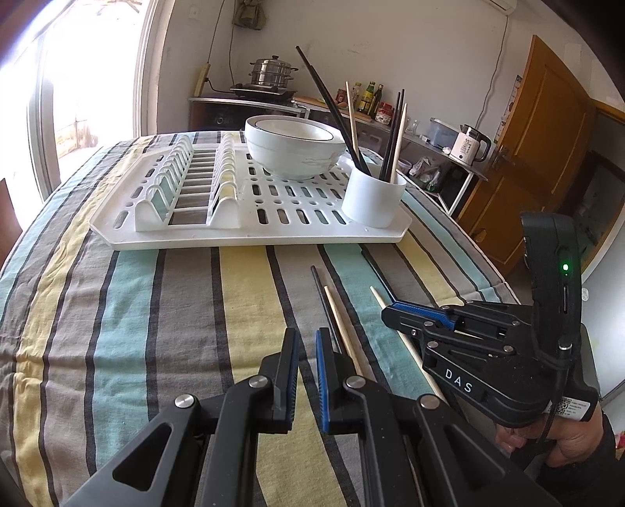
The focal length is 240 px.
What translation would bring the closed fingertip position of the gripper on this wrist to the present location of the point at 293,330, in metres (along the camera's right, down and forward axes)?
(-0.008, -0.006, -0.015)

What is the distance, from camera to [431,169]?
1382mm

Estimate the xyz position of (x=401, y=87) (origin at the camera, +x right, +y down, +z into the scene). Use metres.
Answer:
(0.620, -1.257, 1.168)

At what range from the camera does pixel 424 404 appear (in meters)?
0.065

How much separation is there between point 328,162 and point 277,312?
22.5 centimetres

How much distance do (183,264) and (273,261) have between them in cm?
8.2

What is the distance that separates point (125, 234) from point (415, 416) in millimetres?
255

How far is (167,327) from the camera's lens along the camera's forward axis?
14.5cm

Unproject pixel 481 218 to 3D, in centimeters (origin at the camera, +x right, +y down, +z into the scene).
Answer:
(118.3, -37.4, 131.7)

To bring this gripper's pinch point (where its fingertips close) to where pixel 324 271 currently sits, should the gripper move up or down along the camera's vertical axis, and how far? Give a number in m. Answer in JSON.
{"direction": "up", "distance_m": 0.036}

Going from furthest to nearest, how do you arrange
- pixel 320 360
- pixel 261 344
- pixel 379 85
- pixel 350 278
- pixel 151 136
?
1. pixel 379 85
2. pixel 151 136
3. pixel 350 278
4. pixel 261 344
5. pixel 320 360

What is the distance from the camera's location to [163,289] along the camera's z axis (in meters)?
0.165

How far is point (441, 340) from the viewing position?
134 mm

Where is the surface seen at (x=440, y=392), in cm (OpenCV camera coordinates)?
(10.4, 9.5, 15.4)

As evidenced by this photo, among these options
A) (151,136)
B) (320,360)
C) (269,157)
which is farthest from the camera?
(151,136)

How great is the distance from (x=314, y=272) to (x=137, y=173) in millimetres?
299

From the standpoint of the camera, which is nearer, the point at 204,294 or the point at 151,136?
the point at 204,294

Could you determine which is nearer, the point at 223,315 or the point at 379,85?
the point at 223,315

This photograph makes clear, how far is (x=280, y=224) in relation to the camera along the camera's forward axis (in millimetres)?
244

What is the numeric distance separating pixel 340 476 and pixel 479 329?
0.143 metres

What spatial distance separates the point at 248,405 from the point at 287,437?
7.7cm

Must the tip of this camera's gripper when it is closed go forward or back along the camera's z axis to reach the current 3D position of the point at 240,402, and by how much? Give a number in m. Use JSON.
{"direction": "back", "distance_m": 0.066}

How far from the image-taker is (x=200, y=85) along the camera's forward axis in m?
1.000

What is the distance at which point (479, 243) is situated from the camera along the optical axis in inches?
57.04

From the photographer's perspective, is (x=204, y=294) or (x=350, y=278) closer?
(x=204, y=294)

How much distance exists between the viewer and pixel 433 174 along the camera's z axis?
1404 millimetres

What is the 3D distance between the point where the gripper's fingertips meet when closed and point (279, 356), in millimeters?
39
